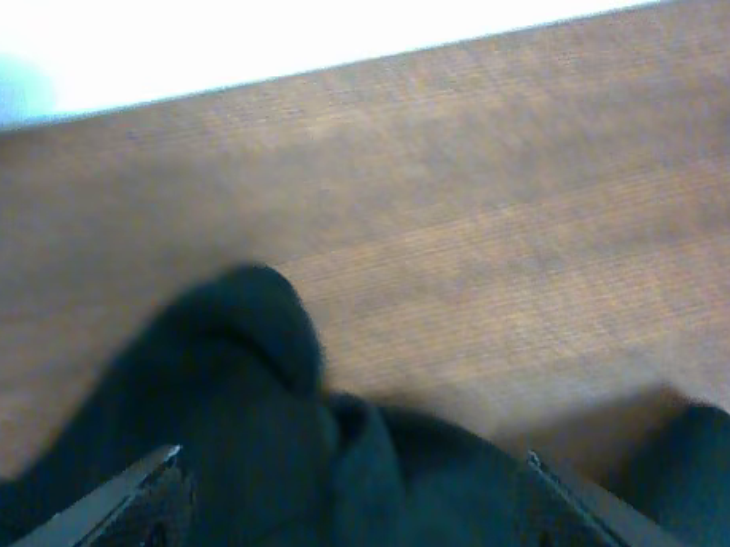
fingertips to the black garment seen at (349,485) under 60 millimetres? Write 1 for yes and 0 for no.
0
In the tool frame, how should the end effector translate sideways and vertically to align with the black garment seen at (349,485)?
1 millimetre left, then 59 millimetres down
